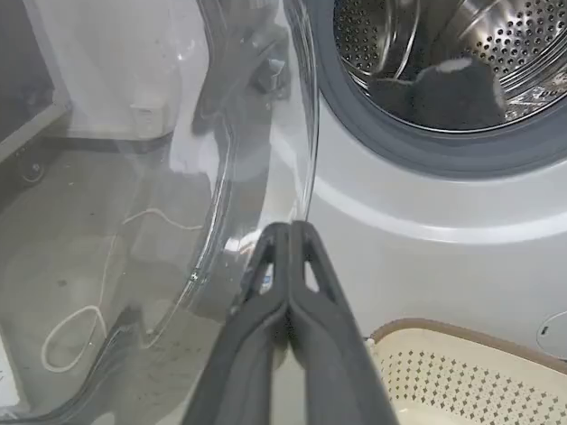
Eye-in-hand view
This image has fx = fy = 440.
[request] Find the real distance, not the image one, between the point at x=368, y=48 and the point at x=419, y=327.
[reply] Roughly 50.2 centimeters.
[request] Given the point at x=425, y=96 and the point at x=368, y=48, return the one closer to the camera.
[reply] The point at x=425, y=96 is closest.
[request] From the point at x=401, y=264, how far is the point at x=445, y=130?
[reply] 18.1 centimeters or so.
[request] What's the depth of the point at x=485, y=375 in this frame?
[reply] Roughly 53.6 centimeters.
